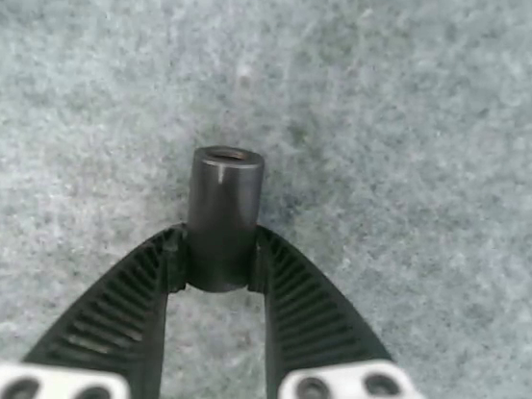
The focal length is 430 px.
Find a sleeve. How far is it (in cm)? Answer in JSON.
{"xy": [225, 198], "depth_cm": 10.7}
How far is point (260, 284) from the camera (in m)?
0.111
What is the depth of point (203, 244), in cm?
11.2
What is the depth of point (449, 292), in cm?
13.3
